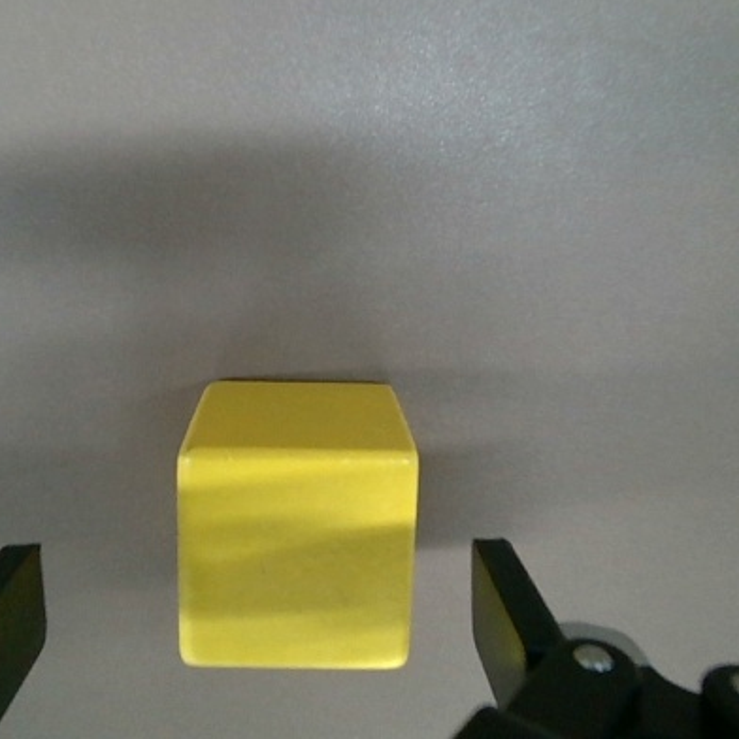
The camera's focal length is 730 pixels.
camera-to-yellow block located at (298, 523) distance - 5.9in
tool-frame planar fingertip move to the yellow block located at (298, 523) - 0.4in right, then 0.5in up
